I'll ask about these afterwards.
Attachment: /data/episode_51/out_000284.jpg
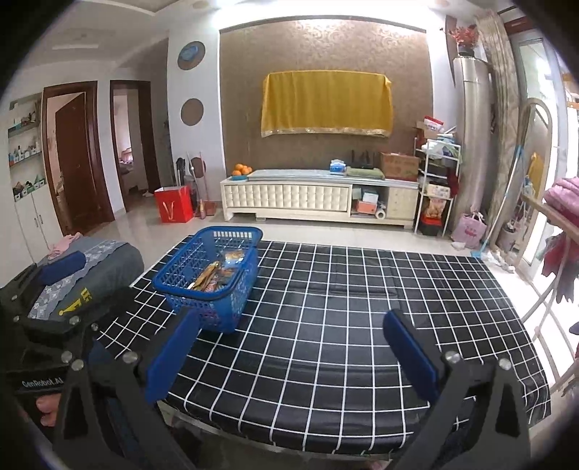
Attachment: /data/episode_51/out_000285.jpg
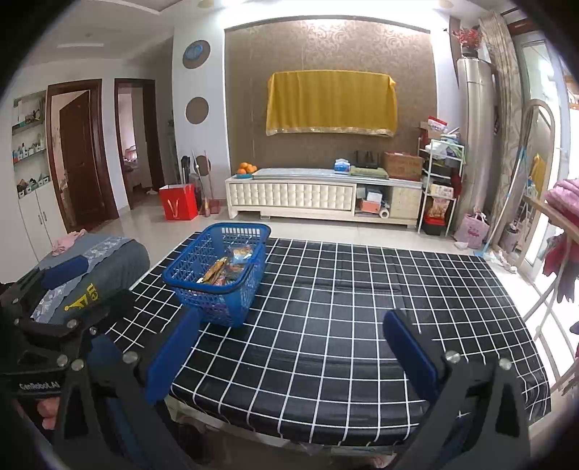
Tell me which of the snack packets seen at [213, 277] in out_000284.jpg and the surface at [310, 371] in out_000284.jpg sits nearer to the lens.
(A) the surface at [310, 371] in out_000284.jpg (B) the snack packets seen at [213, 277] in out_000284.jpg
A
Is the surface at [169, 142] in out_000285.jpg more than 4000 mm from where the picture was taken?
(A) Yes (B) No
B
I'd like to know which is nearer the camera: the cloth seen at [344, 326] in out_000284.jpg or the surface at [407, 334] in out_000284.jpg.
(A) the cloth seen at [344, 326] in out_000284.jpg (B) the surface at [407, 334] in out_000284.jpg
B
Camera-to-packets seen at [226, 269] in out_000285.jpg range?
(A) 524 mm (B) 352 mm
A
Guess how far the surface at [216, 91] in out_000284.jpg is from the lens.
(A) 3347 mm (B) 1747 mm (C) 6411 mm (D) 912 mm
B
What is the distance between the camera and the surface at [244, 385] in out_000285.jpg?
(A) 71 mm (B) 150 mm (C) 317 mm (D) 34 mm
C
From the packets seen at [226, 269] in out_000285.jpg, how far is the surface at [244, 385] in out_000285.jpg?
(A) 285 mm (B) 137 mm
A
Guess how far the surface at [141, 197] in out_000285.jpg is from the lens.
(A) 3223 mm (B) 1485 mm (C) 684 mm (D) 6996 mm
A
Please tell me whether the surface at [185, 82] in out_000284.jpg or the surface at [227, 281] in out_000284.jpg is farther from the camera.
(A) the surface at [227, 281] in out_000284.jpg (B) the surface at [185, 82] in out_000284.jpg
B
